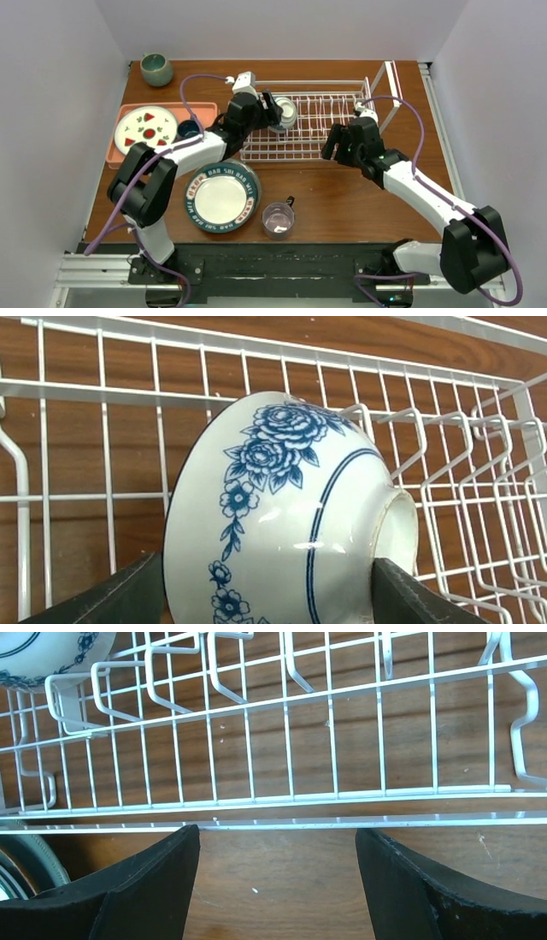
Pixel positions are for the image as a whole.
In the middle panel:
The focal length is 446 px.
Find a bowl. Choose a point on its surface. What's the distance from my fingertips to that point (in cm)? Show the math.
Where the fingertips would meet: pixel (267, 569), depth ≈ 14.8 cm
Bowl: pixel (273, 516), depth ≈ 13.5 cm
Ahead = object depth − fingertip depth = 13.5 − 14.8 = -1.3 cm
Right of the fingertips ≈ 0.3 cm
Down from the fingertips ≈ -1.8 cm
Straight-line distance = √(ahead² + right² + down²) = √((-1.3)² + 0.3² + (-1.8)²) = 2.2 cm
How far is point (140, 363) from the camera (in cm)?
27.4
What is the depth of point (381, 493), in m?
0.151
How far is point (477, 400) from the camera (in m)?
0.418
